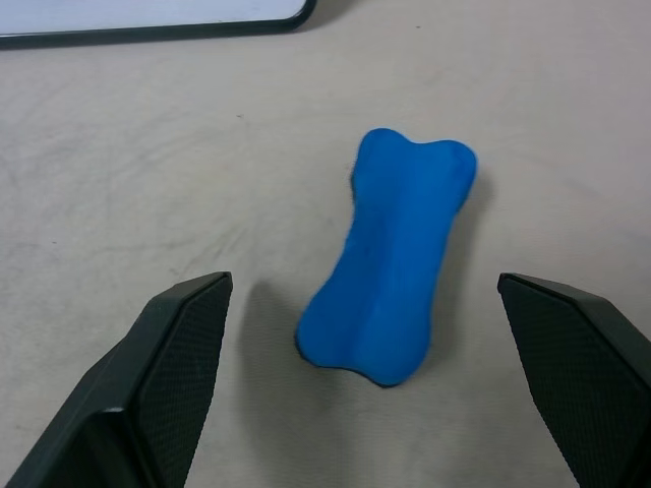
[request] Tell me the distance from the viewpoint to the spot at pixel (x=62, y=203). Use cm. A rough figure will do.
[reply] Along the camera's viewing axis, the spot at pixel (x=62, y=203) is 13 cm out.
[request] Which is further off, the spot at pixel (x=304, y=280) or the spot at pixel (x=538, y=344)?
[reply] Comparing the spot at pixel (x=538, y=344) and the spot at pixel (x=304, y=280), the more distant object is the spot at pixel (x=304, y=280).
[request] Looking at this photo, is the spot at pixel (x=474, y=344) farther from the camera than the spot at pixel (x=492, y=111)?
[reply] no
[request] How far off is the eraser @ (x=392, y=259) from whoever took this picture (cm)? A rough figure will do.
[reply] From the lens, the eraser @ (x=392, y=259) is about 11 cm away.
